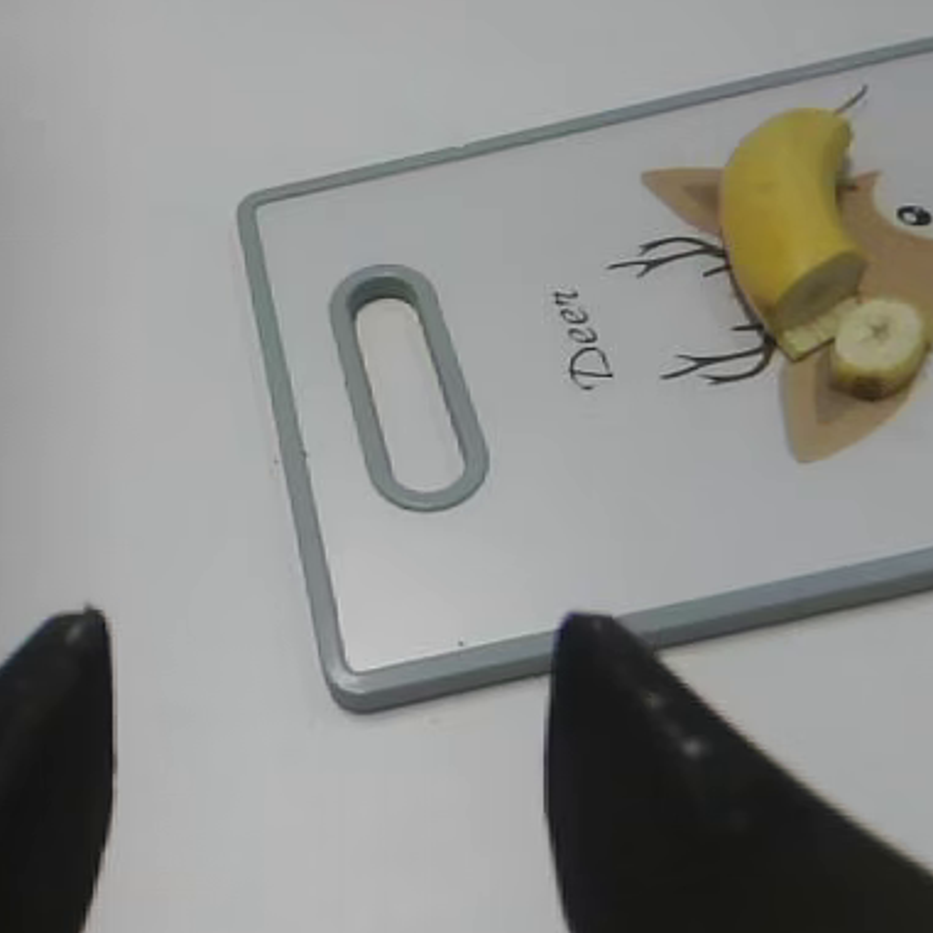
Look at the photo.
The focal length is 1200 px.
Advance the TCP 12 inches along its approach direction: would it remain short of the grey-rimmed board at pixel column 645, row 493? (Y/N) N
Advance the TCP 7 inches along its approach direction: would it remain short of the banana at pixel column 882, row 336? (Y/N) Y
Does the banana at pixel column 882, row 336 lie left or right of the jaws? right
For alignment with the grey-rimmed board at pixel column 645, row 493, would you move the gripper left or right? right
